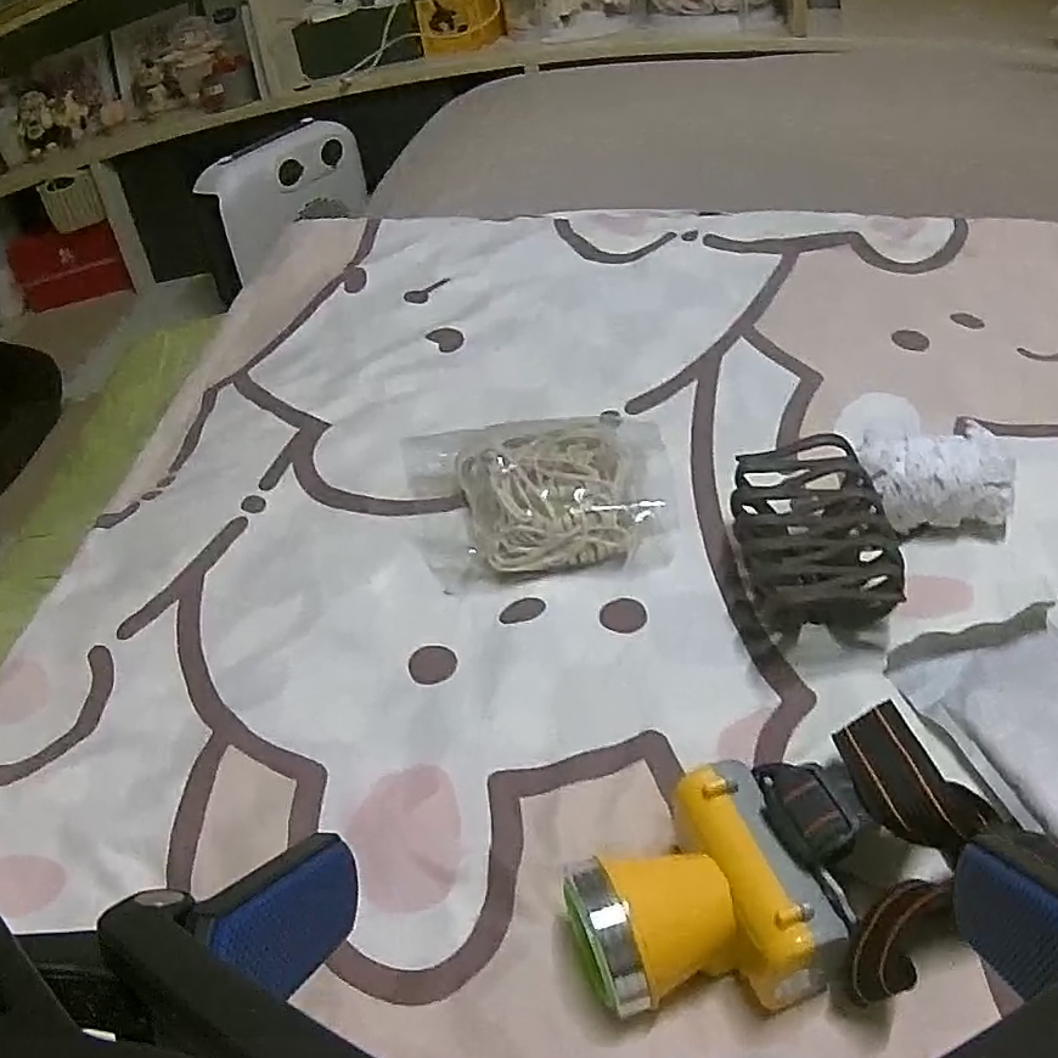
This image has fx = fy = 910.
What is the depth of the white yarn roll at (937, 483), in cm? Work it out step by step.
Physical size ≈ 4.0 cm
Edge pixels: (934, 437), (940, 527)
Size in the image = √((940 − 934)² + (527 − 437)²) = 90 px
Distance = focal length × physical size / size in the image = 910 × 4.0 / 90 = 40.4 cm
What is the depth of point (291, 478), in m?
0.438
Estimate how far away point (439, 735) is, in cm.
33.1
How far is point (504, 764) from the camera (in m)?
0.321
